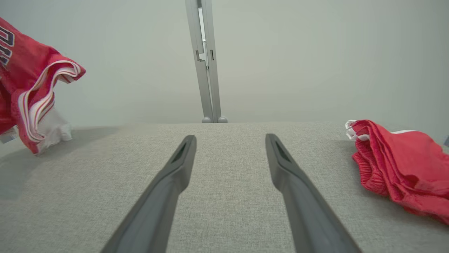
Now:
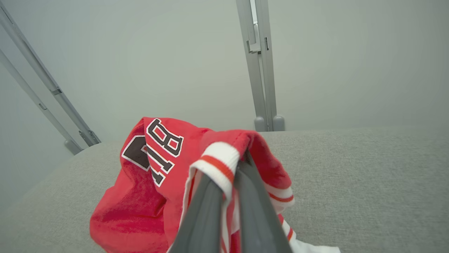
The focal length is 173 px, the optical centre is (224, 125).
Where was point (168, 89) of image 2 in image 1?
[123, 85]
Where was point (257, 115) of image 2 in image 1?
[205, 116]
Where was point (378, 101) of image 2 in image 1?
[296, 109]
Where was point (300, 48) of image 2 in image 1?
[238, 62]
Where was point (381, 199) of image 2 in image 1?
[259, 156]
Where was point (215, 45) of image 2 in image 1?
[169, 50]
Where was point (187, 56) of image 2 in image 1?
[143, 57]
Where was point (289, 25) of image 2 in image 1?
[229, 43]
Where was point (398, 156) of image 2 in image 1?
[281, 135]
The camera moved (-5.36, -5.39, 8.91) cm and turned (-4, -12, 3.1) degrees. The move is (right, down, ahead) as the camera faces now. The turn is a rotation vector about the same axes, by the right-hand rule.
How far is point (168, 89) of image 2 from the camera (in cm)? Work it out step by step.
Same point in image 1: (123, 85)
Lens distortion: small
With the camera's turn undone = (123, 85) rotated by (4, 12, -3.1) degrees = (164, 81)
Parallax in y = 81 − 89 = -8 px, too small to triangulate
Depth by eye ≈ 68.3 cm
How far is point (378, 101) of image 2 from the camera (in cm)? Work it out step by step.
Same point in image 1: (296, 109)
Lens distortion: too large to triangulate
Depth by eye ≈ 50.1 cm
